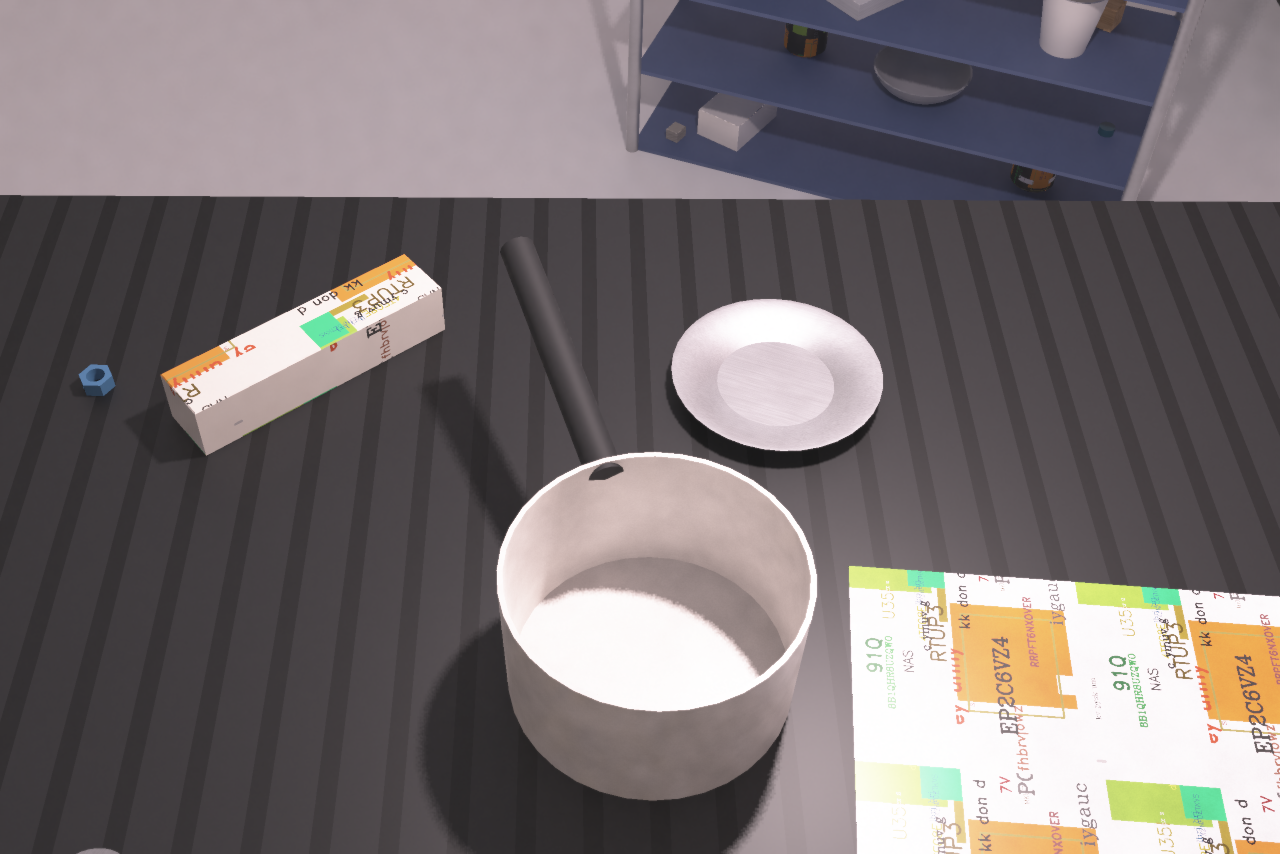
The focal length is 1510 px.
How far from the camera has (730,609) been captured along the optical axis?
89.8cm

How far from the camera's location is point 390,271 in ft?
3.395

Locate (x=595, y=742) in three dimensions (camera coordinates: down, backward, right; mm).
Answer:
(163, -781, -23)

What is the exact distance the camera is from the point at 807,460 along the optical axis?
3.230ft

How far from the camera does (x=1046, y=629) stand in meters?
0.900

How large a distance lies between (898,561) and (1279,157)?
5.749 feet

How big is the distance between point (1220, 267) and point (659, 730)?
62.1 cm

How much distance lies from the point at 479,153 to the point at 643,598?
1538mm

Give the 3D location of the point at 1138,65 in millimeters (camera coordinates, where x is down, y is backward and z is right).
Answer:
(-487, -2034, 672)

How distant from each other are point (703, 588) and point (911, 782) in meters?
0.168

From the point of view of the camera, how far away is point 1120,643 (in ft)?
2.935

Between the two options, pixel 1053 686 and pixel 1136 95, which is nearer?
pixel 1053 686

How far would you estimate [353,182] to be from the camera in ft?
7.446

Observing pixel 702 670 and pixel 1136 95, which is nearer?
pixel 702 670

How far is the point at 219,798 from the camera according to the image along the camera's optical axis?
81.0 centimetres

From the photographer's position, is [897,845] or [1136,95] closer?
[897,845]

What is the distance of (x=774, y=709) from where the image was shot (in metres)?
0.801
